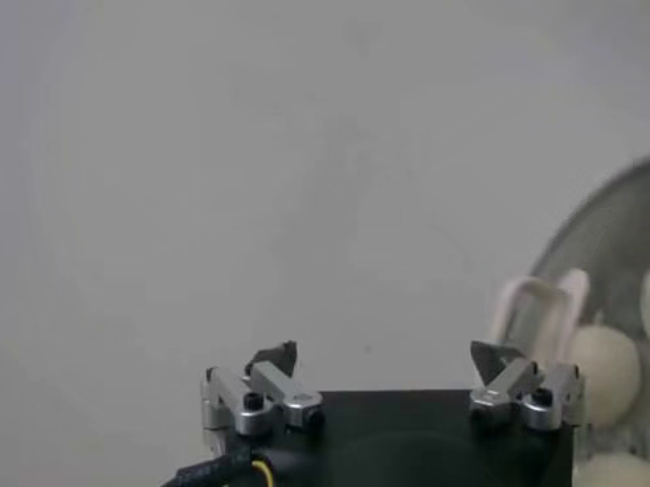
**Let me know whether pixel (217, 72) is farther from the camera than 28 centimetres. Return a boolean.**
true

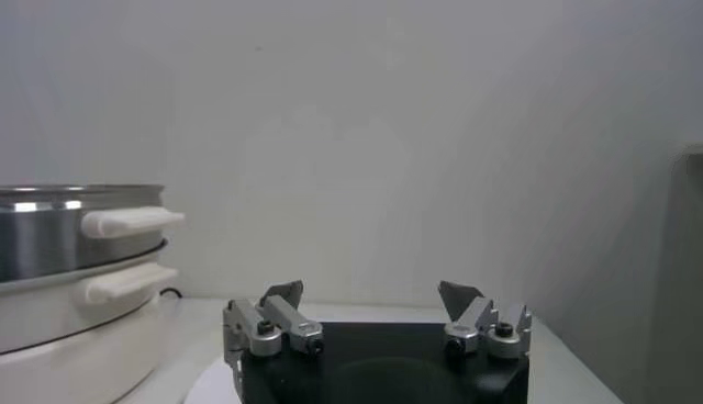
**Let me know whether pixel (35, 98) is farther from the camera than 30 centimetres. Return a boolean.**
true

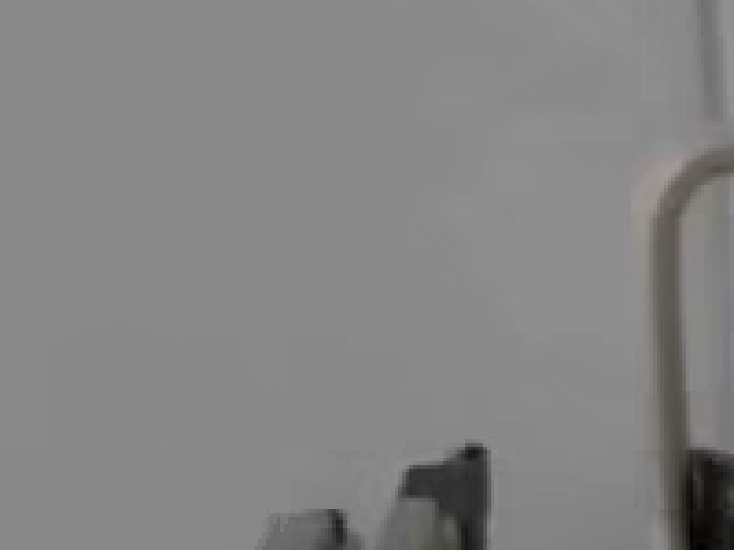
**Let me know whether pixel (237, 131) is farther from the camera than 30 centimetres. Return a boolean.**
true

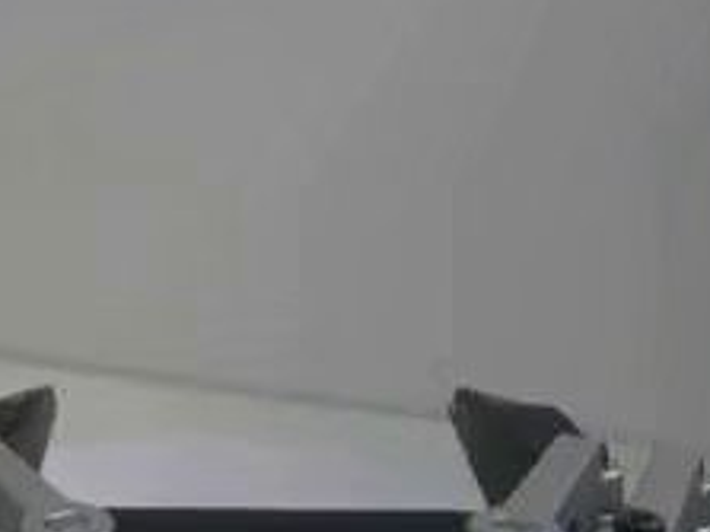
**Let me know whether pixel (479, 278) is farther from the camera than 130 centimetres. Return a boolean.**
false

